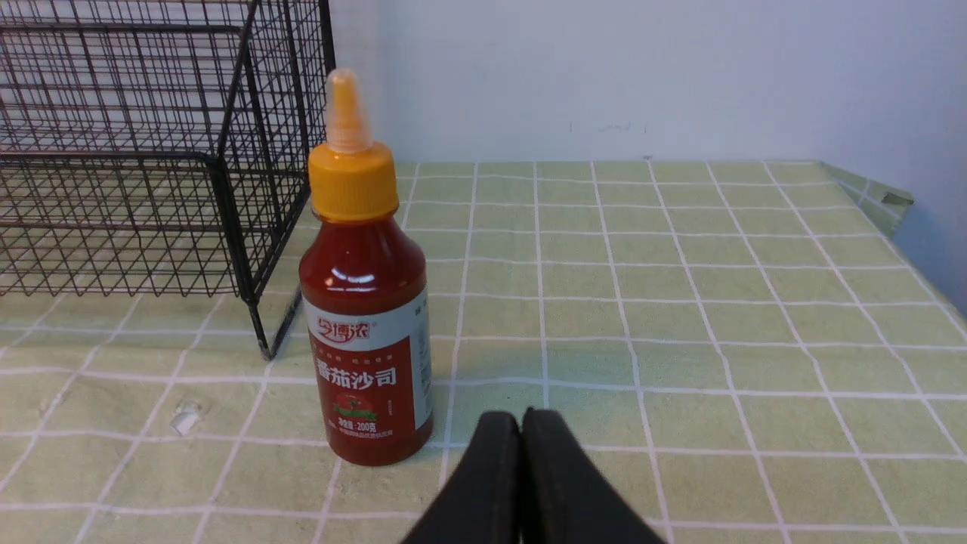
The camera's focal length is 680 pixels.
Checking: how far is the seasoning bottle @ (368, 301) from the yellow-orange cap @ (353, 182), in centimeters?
4.7 centimeters
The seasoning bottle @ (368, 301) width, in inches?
2.0 inches
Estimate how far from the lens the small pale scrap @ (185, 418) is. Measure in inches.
13.4 inches
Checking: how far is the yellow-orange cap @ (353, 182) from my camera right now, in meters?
0.247 meters
